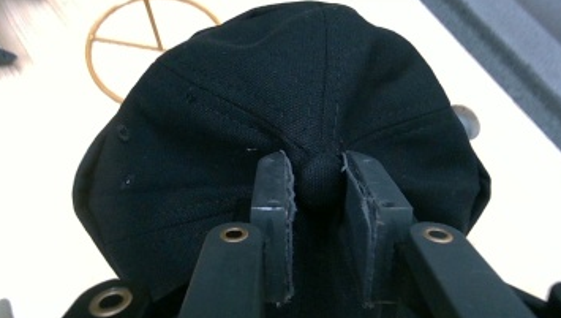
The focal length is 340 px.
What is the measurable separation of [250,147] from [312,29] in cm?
5.8

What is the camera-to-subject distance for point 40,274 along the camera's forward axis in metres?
0.31

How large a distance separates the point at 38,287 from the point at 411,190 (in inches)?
13.06

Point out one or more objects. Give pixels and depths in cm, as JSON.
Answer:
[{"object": "cap", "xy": [269, 111], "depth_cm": 11.8}]

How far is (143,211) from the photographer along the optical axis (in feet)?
0.43

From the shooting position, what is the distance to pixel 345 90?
0.410 feet

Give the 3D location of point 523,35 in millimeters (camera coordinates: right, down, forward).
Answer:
(936, -475, 1291)

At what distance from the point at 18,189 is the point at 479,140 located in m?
0.50

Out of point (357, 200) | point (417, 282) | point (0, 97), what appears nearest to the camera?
point (417, 282)

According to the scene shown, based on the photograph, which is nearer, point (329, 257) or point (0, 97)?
point (329, 257)

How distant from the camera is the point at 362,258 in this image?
8.3 centimetres

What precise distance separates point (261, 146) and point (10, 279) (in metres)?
0.32

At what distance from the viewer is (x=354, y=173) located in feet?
0.31

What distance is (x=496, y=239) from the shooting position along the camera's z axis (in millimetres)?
376

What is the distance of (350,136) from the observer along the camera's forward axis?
0.12 metres

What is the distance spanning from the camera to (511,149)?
1.368ft

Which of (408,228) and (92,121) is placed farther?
(92,121)

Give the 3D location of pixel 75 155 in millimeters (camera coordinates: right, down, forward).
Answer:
(-206, -3, 347)
